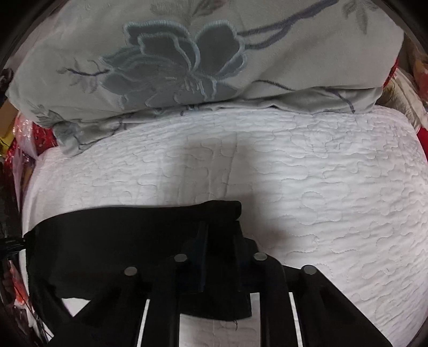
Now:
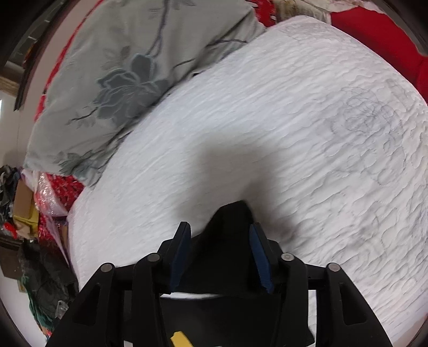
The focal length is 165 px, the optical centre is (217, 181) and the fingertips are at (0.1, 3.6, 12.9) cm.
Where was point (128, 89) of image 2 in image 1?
[170, 69]
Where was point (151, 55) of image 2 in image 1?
[246, 41]
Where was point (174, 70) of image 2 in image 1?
[254, 83]
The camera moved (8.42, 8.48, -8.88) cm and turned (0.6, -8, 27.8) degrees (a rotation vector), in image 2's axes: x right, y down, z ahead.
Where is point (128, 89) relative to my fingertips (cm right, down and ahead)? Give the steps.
Match in image 1: (170, 69)
Lens distortion: too large to triangulate
Depth by eye: about 22.1 cm
Right of the camera: about -15.5 cm
Down from the camera: about -16.1 cm
From the fingertips = (right, down, depth) - fingertips = (-15.5, -16.1, 22.1) - (0.1, 3.6, 12.9) = (-15.6, -19.7, 9.2) cm
Between the fingers? no
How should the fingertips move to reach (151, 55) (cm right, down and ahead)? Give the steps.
Match in image 1: (246, 41)
Lens distortion: too large to triangulate
Depth by eye: about 18.5 cm
Right of the camera: about -10.4 cm
Down from the camera: about -19.9 cm
From the fingertips = (right, down, depth) - fingertips = (-10.4, -19.9, 18.5) - (0.1, 3.6, 12.9) = (-10.5, -23.5, 5.6) cm
Between the fingers? no
